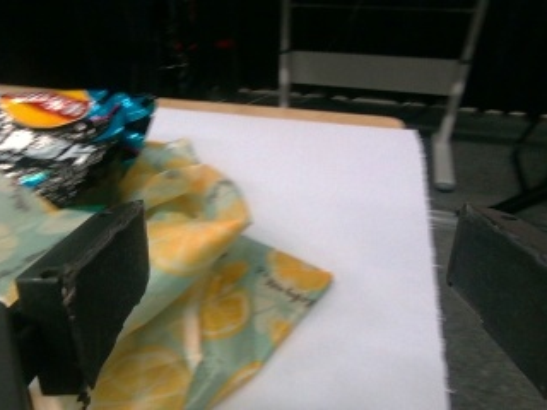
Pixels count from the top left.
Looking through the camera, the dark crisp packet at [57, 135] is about 256 millimetres away.
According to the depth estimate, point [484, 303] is 84 millimetres from the camera.
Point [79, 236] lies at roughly 74 millimetres from the camera.
